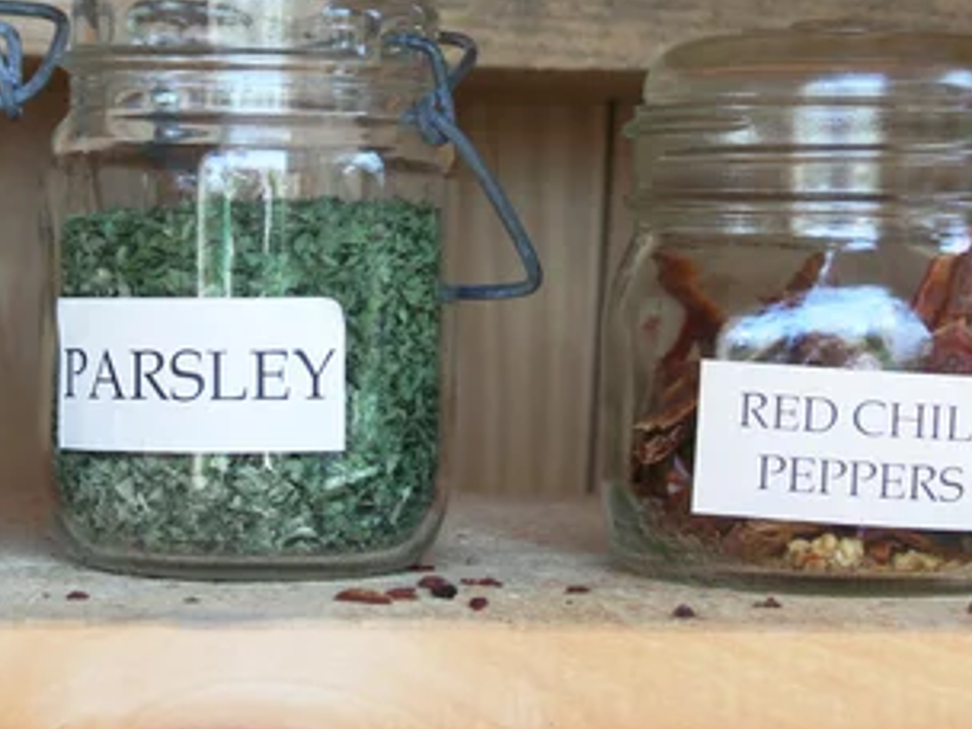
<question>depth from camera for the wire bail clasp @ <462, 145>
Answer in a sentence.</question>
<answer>It's about 737 mm away.</answer>
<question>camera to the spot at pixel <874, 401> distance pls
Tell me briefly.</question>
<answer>Close to 704 mm.</answer>
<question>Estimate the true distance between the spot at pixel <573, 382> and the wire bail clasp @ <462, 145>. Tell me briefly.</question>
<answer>Around 168 mm, point to point.</answer>
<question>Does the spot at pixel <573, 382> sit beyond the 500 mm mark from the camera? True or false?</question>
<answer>true</answer>
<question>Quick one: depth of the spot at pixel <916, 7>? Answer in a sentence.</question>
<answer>It's 833 mm away.</answer>
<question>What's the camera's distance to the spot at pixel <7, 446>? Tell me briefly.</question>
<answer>Somewhere near 873 mm.</answer>
